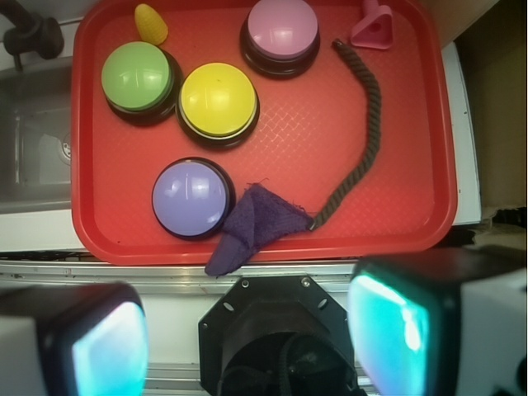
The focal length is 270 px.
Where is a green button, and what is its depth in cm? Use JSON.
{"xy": [136, 72], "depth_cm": 25.7}
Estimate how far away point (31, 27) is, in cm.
25.8
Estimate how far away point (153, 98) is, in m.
0.26
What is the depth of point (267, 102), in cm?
29.5
